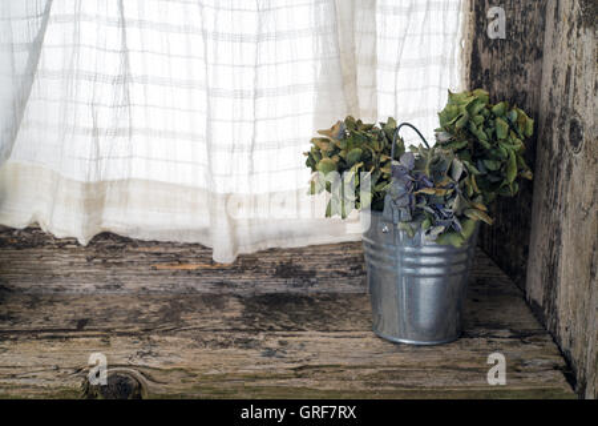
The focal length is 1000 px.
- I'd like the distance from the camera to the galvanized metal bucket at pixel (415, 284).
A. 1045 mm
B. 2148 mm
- A
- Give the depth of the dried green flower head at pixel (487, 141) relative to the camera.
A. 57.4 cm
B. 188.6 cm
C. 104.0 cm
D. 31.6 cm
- C
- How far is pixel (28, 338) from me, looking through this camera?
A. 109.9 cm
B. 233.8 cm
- A
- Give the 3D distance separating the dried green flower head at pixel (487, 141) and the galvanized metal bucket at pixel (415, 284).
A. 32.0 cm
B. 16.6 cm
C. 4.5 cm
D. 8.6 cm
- B
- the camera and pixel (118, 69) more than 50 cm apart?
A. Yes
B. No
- A
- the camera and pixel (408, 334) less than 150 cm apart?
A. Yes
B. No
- A
